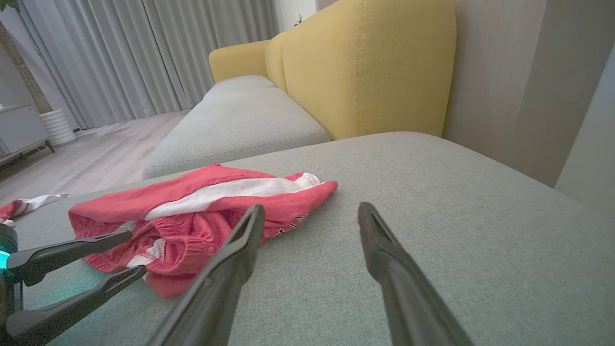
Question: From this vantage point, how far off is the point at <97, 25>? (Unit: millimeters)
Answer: around 2683 mm

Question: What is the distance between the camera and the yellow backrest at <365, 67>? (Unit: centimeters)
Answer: around 57.6 cm

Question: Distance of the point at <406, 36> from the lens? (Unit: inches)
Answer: around 21.8 in

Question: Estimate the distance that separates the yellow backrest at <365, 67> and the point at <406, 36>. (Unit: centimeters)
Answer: around 11.4 cm

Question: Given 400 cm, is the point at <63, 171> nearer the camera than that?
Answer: yes

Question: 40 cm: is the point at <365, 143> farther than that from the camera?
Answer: yes

